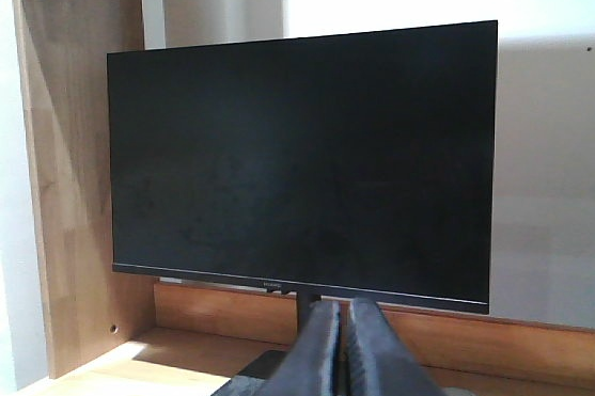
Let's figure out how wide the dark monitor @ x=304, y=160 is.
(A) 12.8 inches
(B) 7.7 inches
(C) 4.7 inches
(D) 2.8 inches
A
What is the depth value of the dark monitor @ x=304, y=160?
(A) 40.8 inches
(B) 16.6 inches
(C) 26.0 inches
C
